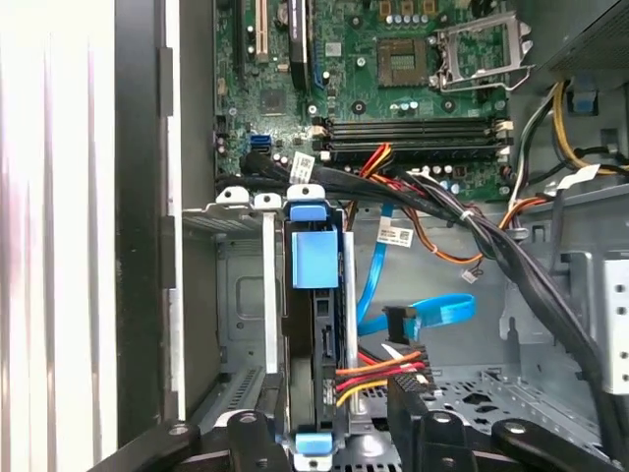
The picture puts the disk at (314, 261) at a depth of 7.1 inches.
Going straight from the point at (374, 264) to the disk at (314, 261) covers 4.3 inches.
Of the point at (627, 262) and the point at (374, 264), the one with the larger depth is the point at (374, 264).
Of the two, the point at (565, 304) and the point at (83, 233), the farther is the point at (83, 233).
